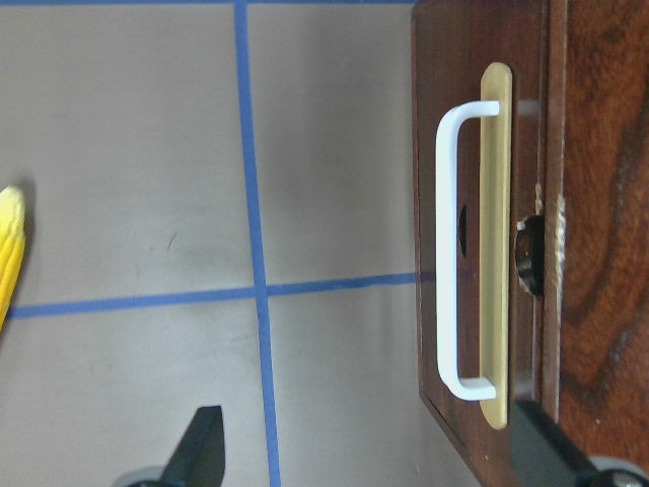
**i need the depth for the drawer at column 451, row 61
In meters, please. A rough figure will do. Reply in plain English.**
It's about 0.32 metres away.

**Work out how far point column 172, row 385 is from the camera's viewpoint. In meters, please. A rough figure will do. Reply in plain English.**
0.42 metres.

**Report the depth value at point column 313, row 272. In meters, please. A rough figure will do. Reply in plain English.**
Somewhere near 0.42 metres.

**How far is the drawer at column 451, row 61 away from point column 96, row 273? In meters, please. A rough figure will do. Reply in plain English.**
approx 0.32 metres

